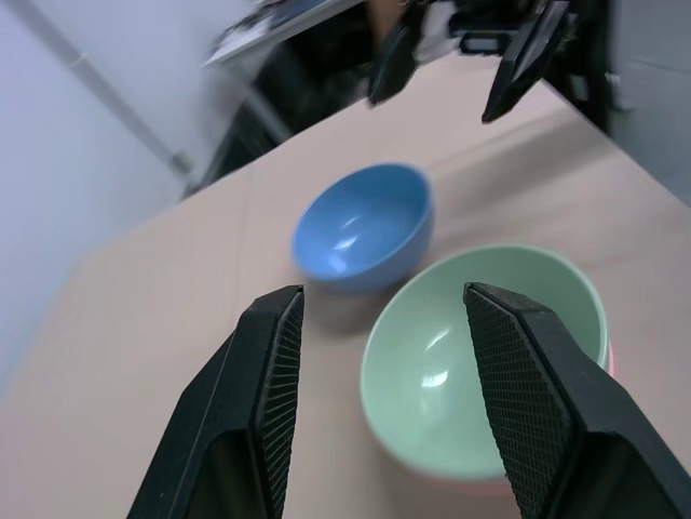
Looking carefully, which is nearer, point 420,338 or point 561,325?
point 561,325

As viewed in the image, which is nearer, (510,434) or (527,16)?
(510,434)

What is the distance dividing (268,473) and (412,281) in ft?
0.723

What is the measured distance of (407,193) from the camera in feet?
1.244

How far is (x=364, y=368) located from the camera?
253 millimetres

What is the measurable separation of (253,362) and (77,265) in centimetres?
88.3

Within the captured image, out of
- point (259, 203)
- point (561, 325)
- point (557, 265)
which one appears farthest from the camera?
point (259, 203)

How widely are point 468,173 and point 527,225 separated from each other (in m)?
0.093

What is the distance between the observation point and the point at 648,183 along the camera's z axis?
305 millimetres

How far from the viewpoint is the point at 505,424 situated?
0.080 m

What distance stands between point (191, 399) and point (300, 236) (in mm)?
337

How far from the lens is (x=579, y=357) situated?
67 millimetres

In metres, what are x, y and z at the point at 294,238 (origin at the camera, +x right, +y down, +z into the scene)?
(-0.047, -0.021, 0.389)

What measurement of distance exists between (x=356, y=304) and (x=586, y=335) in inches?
7.70

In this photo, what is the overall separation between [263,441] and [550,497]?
4.4 cm

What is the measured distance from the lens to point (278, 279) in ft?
1.458

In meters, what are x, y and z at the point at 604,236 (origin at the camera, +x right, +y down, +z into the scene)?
(0.181, -0.018, 0.296)

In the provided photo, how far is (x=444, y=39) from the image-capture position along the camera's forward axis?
0.273 metres

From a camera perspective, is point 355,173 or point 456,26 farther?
point 355,173

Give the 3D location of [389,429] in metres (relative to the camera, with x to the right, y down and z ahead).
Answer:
(0.024, 0.092, 0.233)

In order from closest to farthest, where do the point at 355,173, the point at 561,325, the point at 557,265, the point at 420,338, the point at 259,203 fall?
the point at 561,325, the point at 557,265, the point at 420,338, the point at 355,173, the point at 259,203

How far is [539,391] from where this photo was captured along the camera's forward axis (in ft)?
0.215

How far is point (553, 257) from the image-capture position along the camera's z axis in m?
0.217
